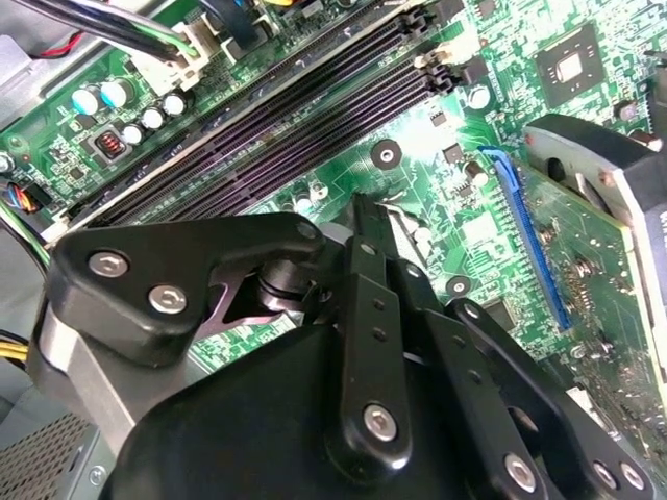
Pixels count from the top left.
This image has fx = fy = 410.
- The surface at (312, 98) vs the surface at (609, 370), which is nearer the lens?
- the surface at (312, 98)
- What's the distance to the surface at (548, 184) from the camera position?
- 12.6 centimetres
- Depth of the surface at (367, 119) from the viewer?
- 14.7 centimetres
- Next: the surface at (129, 65) or the surface at (586, 211), which is closer to the camera?
- the surface at (586, 211)
- Quick sanity check: the surface at (214, 216) more than 7.3 centimetres out from the camera? Yes or no?
- yes
